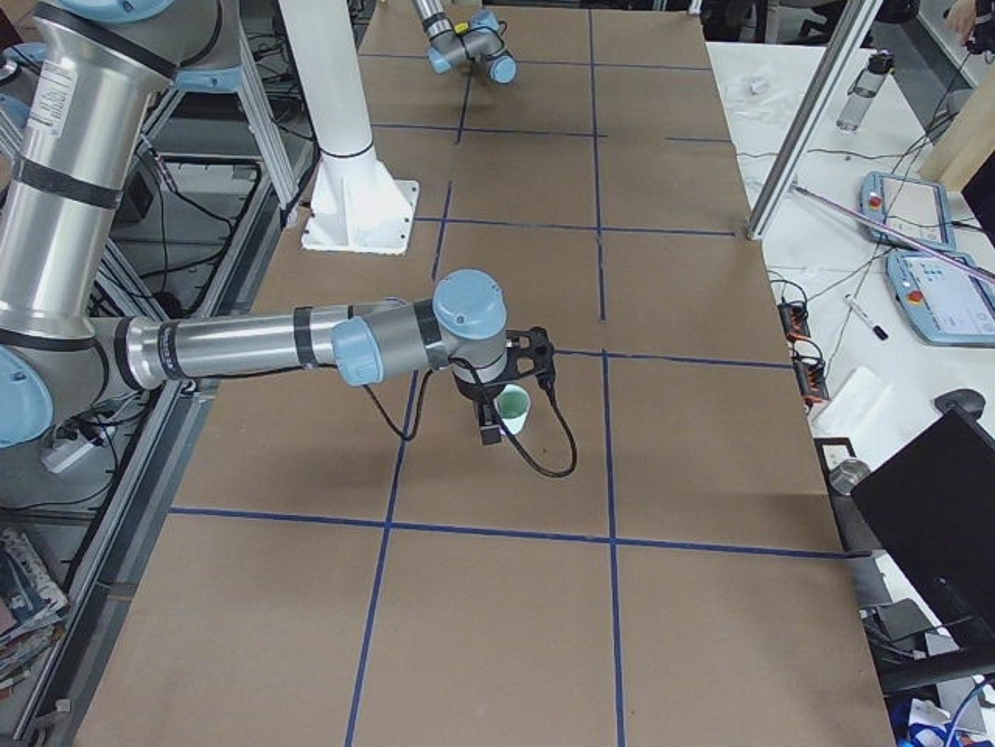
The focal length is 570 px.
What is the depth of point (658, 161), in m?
1.632
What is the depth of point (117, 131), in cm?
55.4
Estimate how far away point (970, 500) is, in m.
0.764
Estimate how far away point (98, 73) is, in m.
0.528
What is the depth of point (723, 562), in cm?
98.7
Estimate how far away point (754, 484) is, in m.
1.066
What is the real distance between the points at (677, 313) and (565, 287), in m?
0.262
